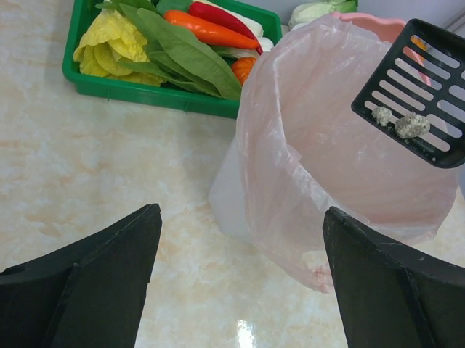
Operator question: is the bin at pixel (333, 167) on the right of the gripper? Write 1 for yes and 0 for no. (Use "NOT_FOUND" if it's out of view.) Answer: 1
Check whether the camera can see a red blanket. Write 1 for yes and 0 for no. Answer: 0
